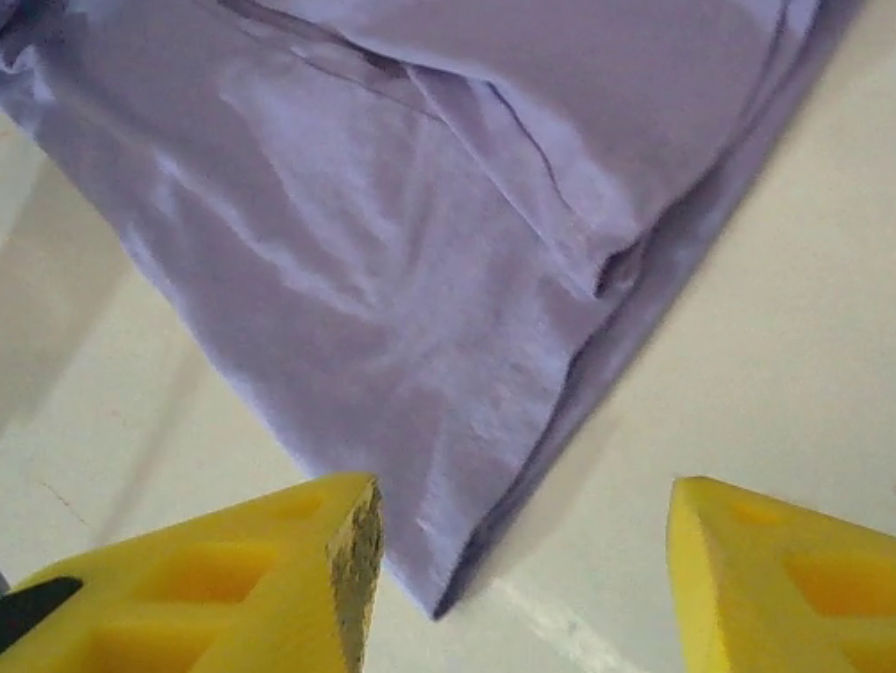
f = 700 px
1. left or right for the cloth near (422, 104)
left
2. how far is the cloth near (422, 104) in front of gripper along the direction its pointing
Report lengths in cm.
18.0 cm
